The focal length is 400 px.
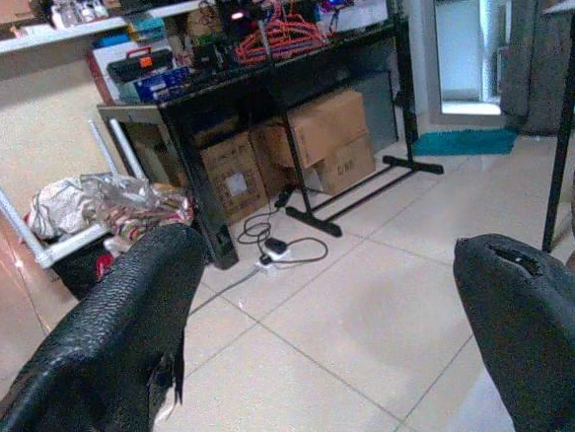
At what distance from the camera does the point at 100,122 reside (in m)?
1.951

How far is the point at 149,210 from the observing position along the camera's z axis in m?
1.451

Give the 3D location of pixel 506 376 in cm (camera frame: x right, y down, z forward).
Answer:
(4.5, 3.3, 8.0)

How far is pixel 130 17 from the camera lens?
68.83 inches

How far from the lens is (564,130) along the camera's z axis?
1.045m

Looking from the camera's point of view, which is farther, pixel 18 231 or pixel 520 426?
pixel 18 231

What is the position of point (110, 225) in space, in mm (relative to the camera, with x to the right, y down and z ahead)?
(-641, 34, 1483)

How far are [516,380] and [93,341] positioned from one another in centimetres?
7.7

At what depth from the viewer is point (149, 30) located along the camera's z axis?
5.903ft

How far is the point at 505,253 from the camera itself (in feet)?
0.277

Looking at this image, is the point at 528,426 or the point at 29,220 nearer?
the point at 528,426

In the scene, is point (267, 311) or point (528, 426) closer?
point (528, 426)

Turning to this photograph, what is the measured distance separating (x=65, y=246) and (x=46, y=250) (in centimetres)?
7.6

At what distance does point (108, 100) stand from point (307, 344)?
4.729 feet

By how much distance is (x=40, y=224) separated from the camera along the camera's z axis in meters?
1.672

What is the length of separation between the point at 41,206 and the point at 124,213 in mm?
488

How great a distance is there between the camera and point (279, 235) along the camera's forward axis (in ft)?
5.898

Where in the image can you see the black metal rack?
(305, 101)
